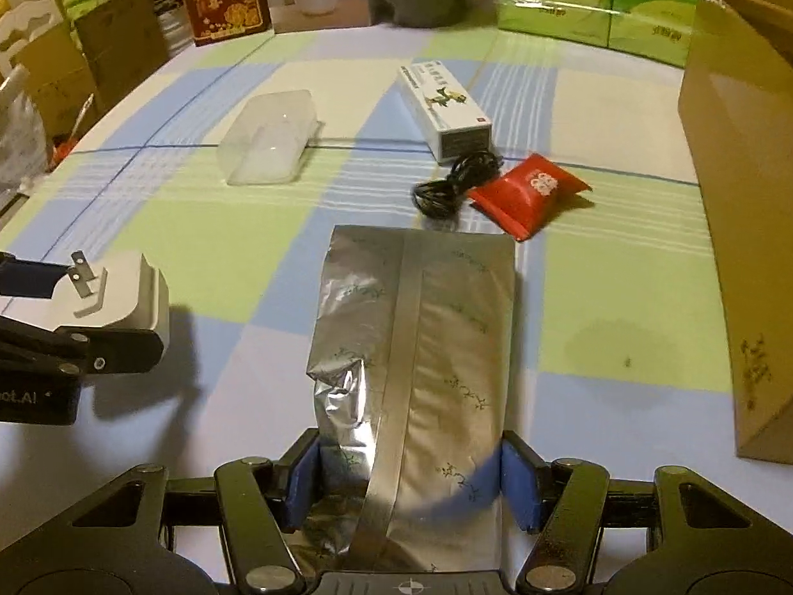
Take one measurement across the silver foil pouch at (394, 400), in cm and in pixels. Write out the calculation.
Real size ≈ 5.3 cm
Edge pixels: (315, 396), (504, 407)
Size in the image = √((504 - 315)² + (407 - 396)²) = 189 px
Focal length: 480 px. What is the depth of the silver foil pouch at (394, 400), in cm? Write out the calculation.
Distance = focal length × real size / size in the image = 480 × 5.3 / 189 = 13.5 cm
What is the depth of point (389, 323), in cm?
13.9
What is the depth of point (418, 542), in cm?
11.0
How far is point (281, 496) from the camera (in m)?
0.093
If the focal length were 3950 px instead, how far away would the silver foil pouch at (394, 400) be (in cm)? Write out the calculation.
Distance = focal length × real size / size in the image = 3950 × 5.3 / 189 = 110.8 cm
